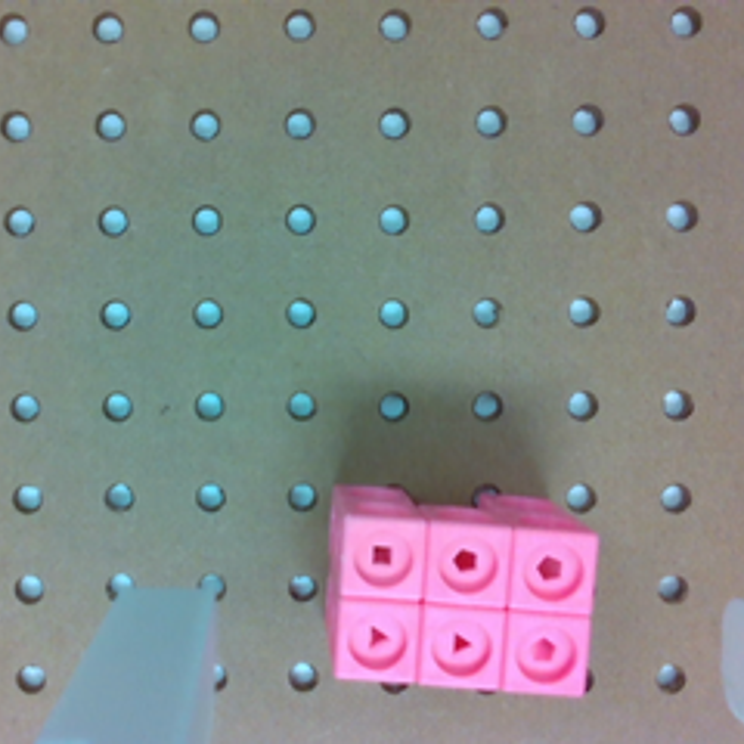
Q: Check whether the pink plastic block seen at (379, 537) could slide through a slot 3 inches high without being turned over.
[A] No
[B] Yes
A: B
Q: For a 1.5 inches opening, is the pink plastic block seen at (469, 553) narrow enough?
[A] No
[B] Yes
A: B
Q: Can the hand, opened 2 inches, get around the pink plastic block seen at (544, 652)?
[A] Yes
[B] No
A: A
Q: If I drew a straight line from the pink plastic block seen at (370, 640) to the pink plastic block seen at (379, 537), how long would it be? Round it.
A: 1 inch.
